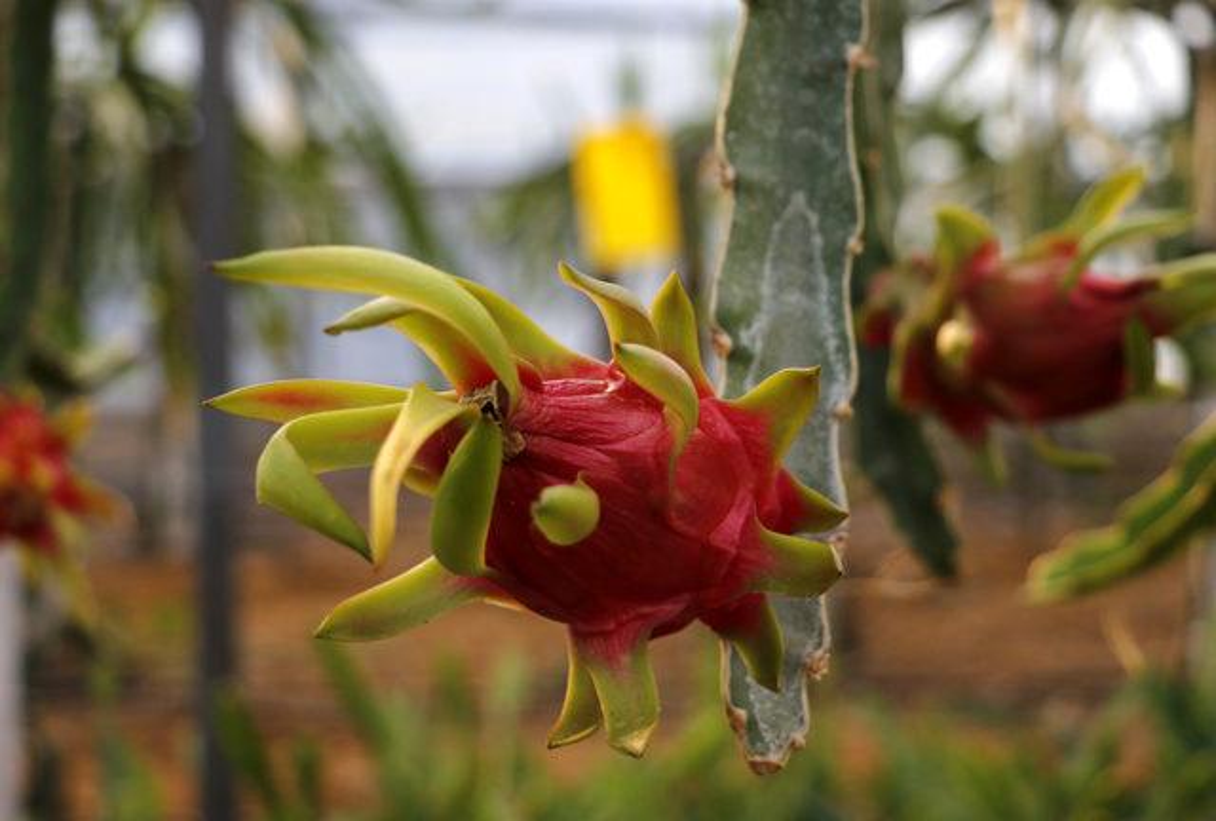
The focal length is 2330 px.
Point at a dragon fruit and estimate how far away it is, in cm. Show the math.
Pixel: (553, 476)
Opposite edges: (223, 270), (821, 590)
Apparent size = √((821 − 223)² + (590 − 270)²) = 678 px
Physical size ≈ 18.9 cm
Distance = focal length × physical size / apparent size = 2330 × 18.9 / 678 = 65.0 cm
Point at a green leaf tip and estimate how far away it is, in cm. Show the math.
Pixel: (388, 284)
Opposite edges: (217, 265), (510, 348)
Apparent size = √((510 − 217)² + (348 − 265)²) = 305 px
Physical size ≈ 7.9 cm
Distance = focal length × physical size / apparent size = 2330 × 7.9 / 305 = 60.4 cm
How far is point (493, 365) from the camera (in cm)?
61.6
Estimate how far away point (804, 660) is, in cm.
70.5
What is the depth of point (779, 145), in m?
0.816
